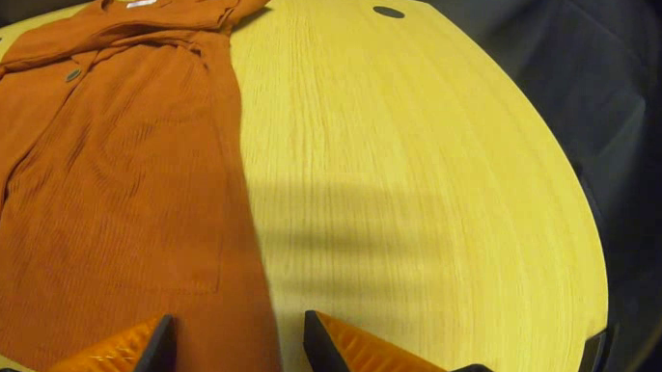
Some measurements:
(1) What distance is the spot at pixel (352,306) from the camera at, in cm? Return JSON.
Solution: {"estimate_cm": 15.8}
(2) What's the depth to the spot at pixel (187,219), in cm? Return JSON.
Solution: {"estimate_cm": 16.5}
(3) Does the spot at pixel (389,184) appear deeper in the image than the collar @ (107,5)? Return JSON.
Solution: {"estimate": false}
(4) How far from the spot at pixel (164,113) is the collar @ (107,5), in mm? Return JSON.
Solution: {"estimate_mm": 405}
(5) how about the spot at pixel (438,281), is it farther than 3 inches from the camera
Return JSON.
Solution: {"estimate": true}
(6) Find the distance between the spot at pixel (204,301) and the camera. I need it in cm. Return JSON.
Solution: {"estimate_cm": 14.0}
